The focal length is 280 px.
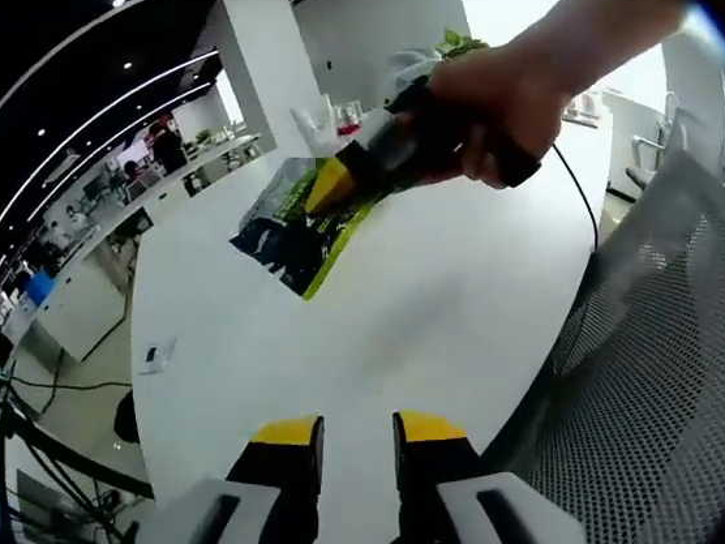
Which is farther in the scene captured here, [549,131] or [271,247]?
[271,247]

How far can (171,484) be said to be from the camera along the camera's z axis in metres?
0.149

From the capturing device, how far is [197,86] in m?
4.104

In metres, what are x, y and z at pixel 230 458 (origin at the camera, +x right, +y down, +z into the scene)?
(-0.110, 0.153, 0.171)

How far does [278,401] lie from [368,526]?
0.420ft

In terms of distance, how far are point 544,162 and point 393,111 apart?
0.454 m

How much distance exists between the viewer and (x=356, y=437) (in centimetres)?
17.2

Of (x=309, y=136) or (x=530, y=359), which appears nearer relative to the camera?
(x=530, y=359)

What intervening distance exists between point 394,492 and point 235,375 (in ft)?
0.605

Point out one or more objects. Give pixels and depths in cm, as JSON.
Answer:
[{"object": "flat dark-and-green packet", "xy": [287, 227], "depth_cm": 21.4}, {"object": "white tabletop", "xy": [446, 312], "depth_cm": 23.9}]

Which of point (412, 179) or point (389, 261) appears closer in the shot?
point (412, 179)

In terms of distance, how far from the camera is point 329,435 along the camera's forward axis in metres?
0.178

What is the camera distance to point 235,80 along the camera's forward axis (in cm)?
223.7

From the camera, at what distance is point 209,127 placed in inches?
178.68

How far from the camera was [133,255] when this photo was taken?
8.817 feet

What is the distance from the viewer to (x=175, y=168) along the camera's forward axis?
332.9cm

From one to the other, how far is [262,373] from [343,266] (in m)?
0.152

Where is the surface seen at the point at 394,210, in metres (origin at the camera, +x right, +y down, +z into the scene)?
(0.047, -0.089, 0.394)
